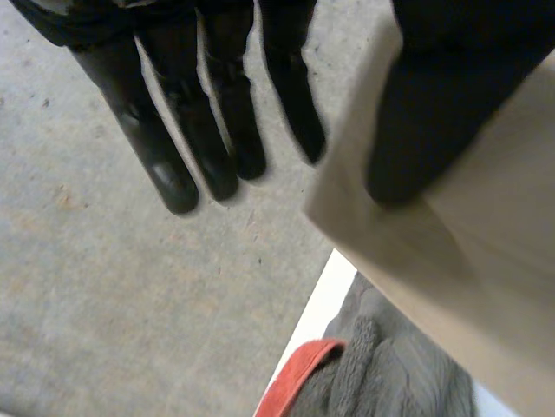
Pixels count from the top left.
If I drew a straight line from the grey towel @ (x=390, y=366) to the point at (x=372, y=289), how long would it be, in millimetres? 86 mm
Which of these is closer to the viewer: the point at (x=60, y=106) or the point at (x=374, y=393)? the point at (x=374, y=393)
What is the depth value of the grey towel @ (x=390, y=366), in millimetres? 207 mm
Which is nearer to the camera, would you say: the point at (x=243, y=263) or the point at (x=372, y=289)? the point at (x=372, y=289)
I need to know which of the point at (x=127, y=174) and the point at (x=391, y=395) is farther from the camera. the point at (x=127, y=174)
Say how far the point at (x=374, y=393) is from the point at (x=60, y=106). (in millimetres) 551 mm
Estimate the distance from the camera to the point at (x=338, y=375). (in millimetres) 223 mm
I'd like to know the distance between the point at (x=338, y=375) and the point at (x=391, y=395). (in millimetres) 46 mm
